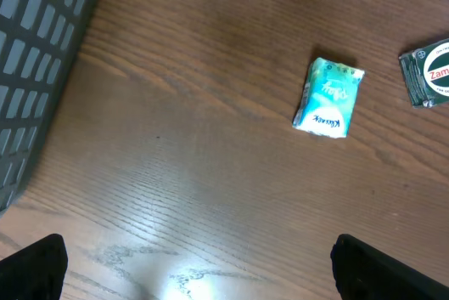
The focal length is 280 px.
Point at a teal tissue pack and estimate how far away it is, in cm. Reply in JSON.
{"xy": [331, 88], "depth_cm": 28.2}
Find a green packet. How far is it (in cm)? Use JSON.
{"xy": [433, 65], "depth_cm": 28.5}
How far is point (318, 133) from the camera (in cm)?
29.5
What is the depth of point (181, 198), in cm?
33.1
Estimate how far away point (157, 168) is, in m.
0.329
